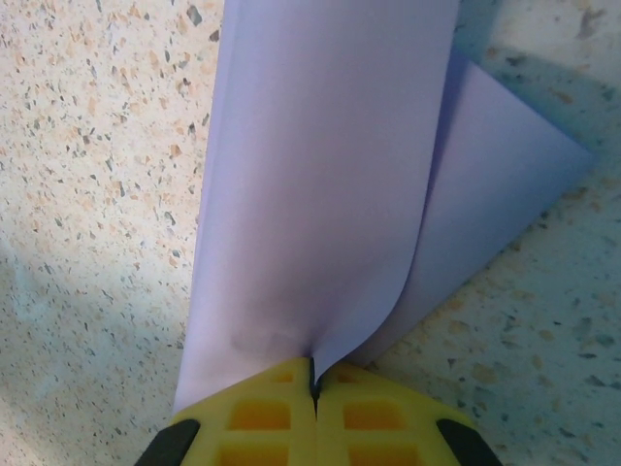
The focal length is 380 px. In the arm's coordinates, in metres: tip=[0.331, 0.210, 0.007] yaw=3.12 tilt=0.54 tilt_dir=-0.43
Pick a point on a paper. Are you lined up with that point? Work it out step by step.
Paper: pixel (320, 176)
Spot straight below the gripper: (320, 374)
Offset right in the image ≈ 0.004 m
Offset up in the image ≈ 0.049 m
Image right, in the arm's axes = (cos(yaw), sin(yaw)) = (cos(3.12), sin(3.12)) = (-1.000, 0.022)
Image up, in the arm's axes = (-sin(yaw), cos(yaw)) = (-0.022, -1.000)
Move = offset right · image right + offset up · image up = 0.004 · (-1.000, 0.022) + 0.049 · (-0.022, -1.000) = (-0.005, -0.049) m
New position = tip + move = (0.331, 0.210) + (-0.005, -0.049) = (0.326, 0.161) m
Length of the move = √((-0.005)² + (-0.049)²) = 0.049 m
Lined up (within 0.02 m)? 0.049 ≥ 0.02, so no
